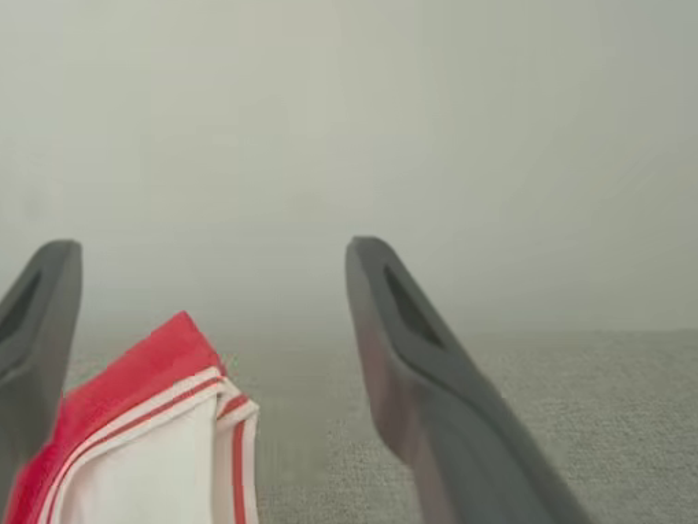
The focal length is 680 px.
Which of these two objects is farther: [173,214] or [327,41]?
[173,214]

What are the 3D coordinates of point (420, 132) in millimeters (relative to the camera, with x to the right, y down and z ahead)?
(44, -83, 436)

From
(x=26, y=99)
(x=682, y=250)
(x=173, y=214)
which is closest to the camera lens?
(x=26, y=99)

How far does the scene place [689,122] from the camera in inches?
17.91

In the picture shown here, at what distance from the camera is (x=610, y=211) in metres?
0.489

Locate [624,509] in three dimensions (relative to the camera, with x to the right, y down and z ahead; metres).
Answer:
(0.100, 0.090, 0.278)

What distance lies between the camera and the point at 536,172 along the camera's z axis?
464mm

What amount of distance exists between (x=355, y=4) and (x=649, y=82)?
0.620 ft

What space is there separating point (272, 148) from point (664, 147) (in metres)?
0.252

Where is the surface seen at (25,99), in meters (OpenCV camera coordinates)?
(-0.197, -0.098, 0.381)

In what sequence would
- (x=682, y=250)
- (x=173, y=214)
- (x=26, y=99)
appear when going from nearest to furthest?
(x=26, y=99) → (x=173, y=214) → (x=682, y=250)

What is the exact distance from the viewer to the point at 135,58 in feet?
1.229

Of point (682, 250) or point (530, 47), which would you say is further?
point (682, 250)

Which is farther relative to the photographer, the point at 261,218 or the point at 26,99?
the point at 261,218

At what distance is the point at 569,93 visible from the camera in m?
0.433

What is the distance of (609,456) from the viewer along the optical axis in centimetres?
29.9

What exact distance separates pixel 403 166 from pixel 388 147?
1.8 centimetres

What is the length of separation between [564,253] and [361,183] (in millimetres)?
155

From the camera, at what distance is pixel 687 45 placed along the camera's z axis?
1.378 ft

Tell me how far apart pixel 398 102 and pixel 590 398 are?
198 mm

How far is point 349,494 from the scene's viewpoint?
253mm

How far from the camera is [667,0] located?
1.311ft

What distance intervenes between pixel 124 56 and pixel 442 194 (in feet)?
0.737
